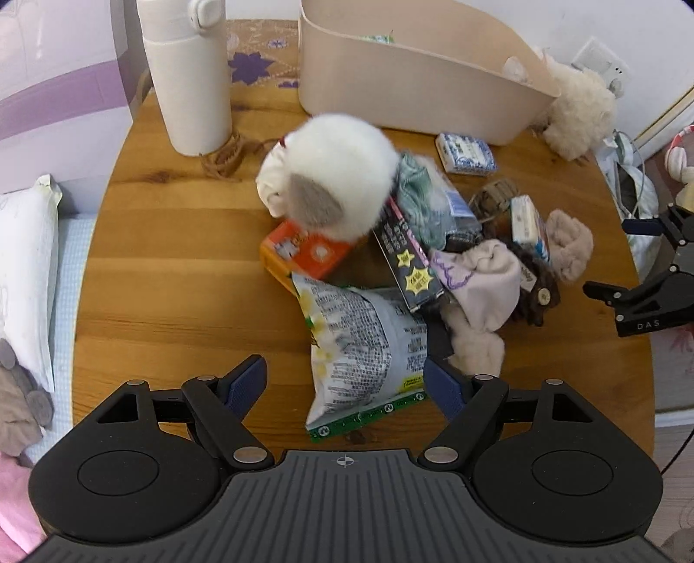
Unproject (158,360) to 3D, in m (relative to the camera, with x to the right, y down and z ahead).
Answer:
(-0.134, 0.048, 0.192)

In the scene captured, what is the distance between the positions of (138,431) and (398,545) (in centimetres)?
6.3

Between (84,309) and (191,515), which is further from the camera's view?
(84,309)

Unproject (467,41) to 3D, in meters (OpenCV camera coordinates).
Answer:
(0.154, -0.331, 0.309)

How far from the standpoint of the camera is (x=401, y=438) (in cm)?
23.4

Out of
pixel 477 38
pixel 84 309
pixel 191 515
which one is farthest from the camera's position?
pixel 477 38

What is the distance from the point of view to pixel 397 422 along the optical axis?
235mm

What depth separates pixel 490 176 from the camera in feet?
1.071

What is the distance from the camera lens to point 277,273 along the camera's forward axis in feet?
0.732

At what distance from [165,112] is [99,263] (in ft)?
0.423

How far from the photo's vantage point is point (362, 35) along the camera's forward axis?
0.344 metres

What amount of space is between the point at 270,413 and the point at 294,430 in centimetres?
2.1

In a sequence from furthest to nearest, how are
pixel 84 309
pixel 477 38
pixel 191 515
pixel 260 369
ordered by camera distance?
pixel 477 38, pixel 84 309, pixel 260 369, pixel 191 515

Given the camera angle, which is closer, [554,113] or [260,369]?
[260,369]

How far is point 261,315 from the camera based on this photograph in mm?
228

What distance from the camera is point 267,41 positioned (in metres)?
0.322

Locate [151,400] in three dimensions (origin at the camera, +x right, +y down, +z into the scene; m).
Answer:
(-0.058, 0.032, 0.077)

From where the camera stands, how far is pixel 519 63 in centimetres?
30.8

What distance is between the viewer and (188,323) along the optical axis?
20.7 cm

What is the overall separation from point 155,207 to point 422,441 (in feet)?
0.950

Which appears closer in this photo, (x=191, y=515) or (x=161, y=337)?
(x=191, y=515)

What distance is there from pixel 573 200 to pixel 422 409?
0.366 metres
